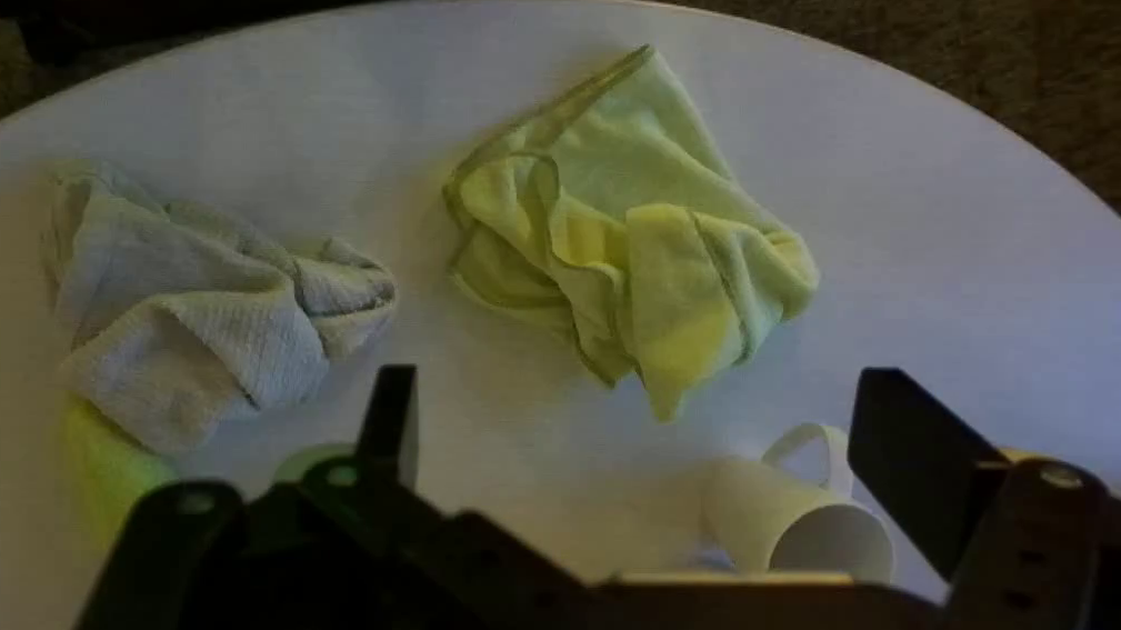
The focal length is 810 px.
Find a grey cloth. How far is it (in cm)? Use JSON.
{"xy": [202, 318], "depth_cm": 42.8}
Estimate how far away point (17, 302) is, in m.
0.474
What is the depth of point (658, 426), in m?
0.548
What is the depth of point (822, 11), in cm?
129.1
